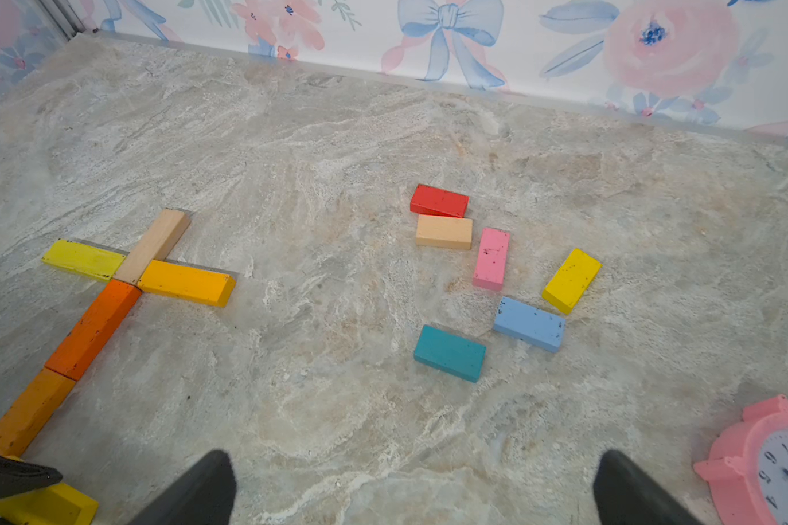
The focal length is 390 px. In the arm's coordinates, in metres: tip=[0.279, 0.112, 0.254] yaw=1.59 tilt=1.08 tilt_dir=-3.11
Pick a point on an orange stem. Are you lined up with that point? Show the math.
Orange stem: at (93, 322)
Where the gripper would land if it went straight down: (427, 521)
Offset right in the image ≈ -0.316 m
Offset up in the image ≈ 0.145 m
Image right, in the arm's axes = (cos(yaw), sin(yaw)) = (cos(1.59), sin(1.59)) = (-0.019, 1.000)
Image up, in the arm's axes = (-sin(yaw), cos(yaw)) = (-1.000, -0.019)
Move = offset right × image right + offset up × image up = -0.316 × (-0.019, 1.000) + 0.145 × (-1.000, -0.019) = (-0.139, -0.319) m
New position = tip + move = (0.279, 0.112) + (-0.139, -0.319) = (0.140, -0.207) m
Length of the move = √((-0.139)² + (-0.319)²) = 0.348 m
Lined up (within 0.02 m)? 0.348 ≥ 0.02, so no
